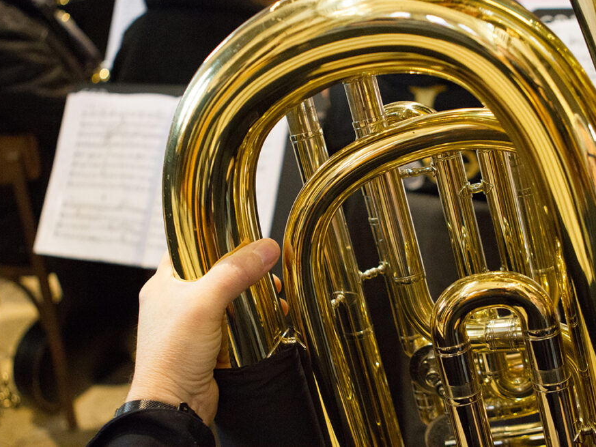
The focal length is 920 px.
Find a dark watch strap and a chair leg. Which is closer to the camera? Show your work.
Dark watch strap: at (153, 405), depth ≈ 72.3 cm
Chair leg: at (57, 351), depth ≈ 203.8 cm
Comparison: 72.3 < 203.8
Closer to the camera: dark watch strap
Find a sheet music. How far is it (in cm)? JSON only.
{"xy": [124, 179], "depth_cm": 158.5}
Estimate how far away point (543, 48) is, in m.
0.629
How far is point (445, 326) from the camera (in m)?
0.738
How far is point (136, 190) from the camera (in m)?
1.572
